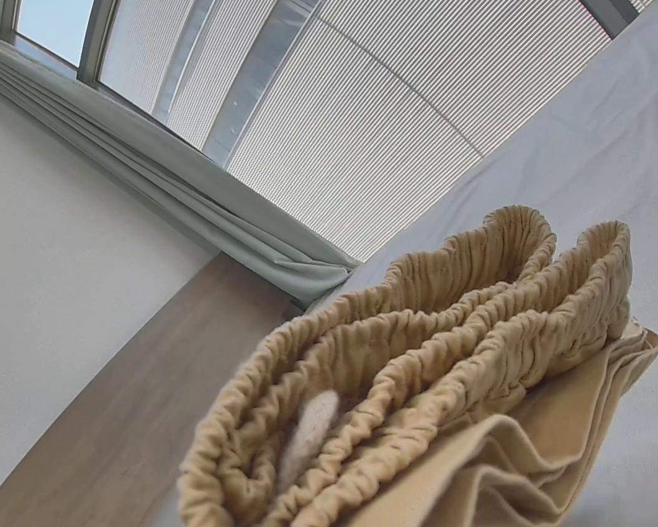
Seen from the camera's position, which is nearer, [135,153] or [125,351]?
[125,351]

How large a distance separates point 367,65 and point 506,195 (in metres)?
0.672

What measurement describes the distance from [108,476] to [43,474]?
18.6 centimetres

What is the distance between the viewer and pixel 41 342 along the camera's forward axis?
74.5 cm

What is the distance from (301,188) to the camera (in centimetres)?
127.4

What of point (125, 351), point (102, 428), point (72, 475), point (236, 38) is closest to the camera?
point (72, 475)

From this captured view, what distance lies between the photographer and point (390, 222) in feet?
4.118

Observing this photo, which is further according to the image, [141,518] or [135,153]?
[135,153]

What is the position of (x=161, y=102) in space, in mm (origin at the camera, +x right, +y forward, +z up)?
(-694, 1251, 733)

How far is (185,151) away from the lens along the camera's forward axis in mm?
1202

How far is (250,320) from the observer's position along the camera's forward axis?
4.128ft

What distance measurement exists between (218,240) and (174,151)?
407 millimetres

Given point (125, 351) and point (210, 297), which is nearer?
point (125, 351)

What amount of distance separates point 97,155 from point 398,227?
1355mm

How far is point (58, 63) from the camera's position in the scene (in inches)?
48.10

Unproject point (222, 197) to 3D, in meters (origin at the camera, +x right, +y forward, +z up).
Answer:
(-0.415, 1.246, 0.270)

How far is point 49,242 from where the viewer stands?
0.972 meters

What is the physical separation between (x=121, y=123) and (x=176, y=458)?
4.361 feet

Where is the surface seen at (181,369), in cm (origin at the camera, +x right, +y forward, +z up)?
(-48.8, 95.4, -34.3)

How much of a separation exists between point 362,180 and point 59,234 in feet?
3.946

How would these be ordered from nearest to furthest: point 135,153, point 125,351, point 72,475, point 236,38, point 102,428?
point 72,475 → point 102,428 → point 125,351 → point 236,38 → point 135,153

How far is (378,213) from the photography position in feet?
4.100

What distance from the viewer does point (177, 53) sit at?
1.142 meters
